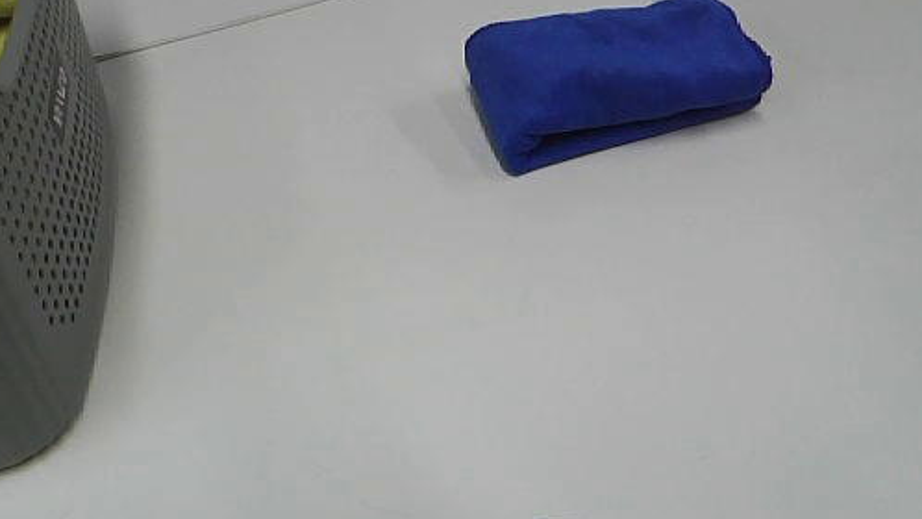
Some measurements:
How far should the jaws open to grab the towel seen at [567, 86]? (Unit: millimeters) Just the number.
83
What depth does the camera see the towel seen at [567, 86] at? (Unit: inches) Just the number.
21.1
